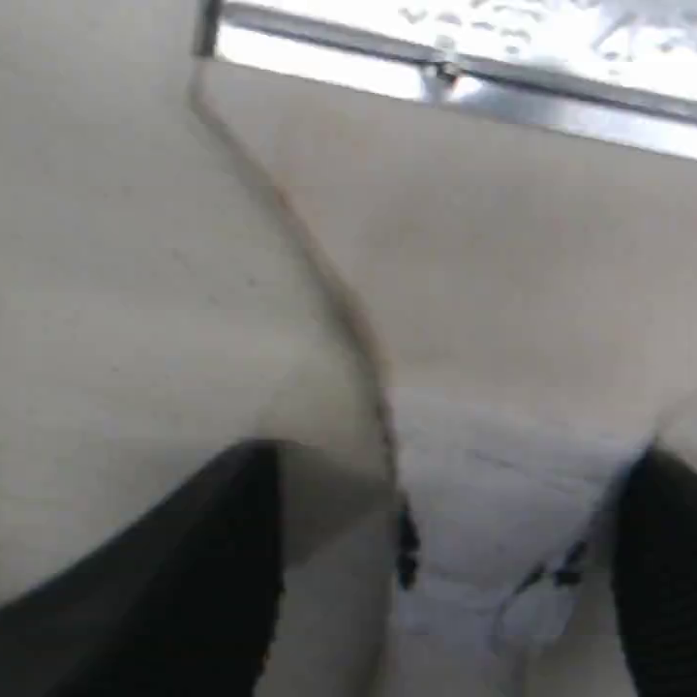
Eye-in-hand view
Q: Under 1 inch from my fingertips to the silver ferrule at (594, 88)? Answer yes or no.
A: No
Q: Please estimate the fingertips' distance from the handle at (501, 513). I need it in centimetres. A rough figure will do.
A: 1 centimetre
